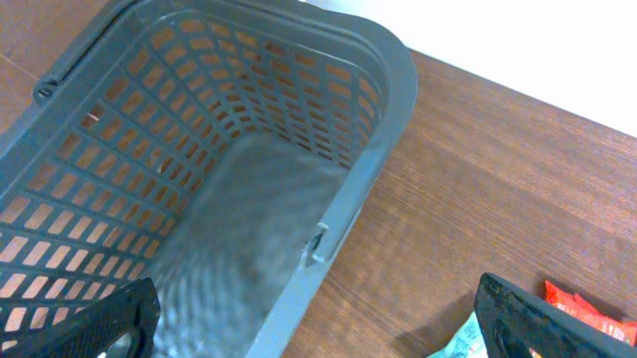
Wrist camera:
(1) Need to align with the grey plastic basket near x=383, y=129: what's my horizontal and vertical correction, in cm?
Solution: 4.2 cm to the right, 0.8 cm up
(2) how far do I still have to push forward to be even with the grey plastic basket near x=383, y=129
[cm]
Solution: 13.5 cm
